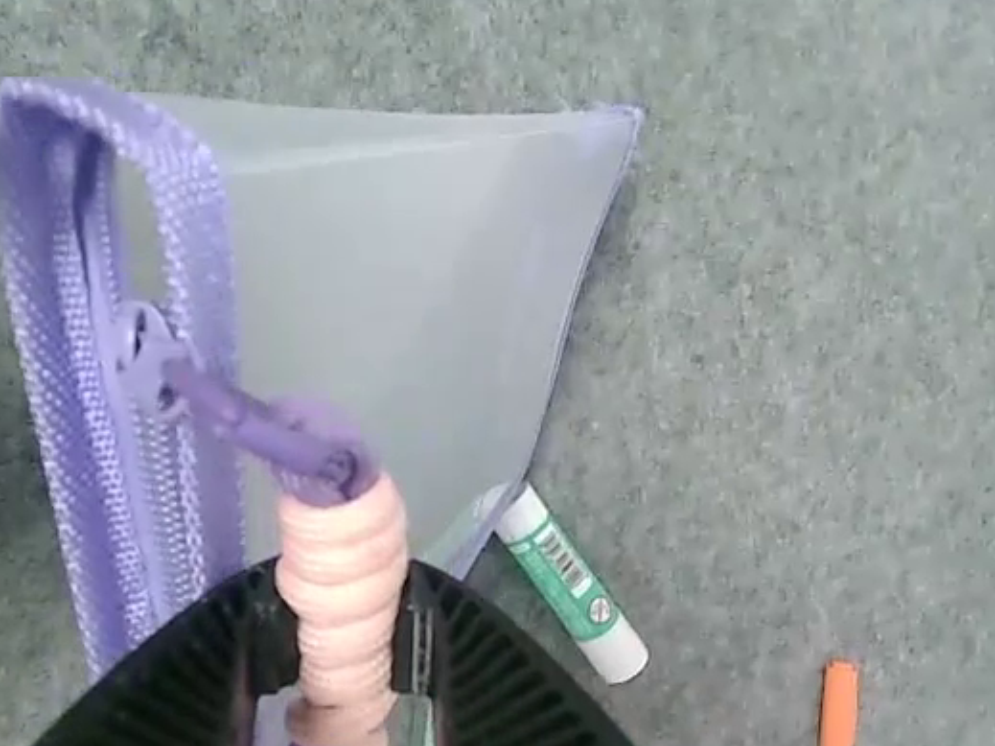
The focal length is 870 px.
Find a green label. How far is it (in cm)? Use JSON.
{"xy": [568, 583], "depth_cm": 31.8}
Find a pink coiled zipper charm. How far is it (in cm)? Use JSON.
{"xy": [340, 532], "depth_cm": 11.6}
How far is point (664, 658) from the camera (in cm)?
34.7
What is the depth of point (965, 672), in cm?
38.5
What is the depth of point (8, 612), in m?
0.278
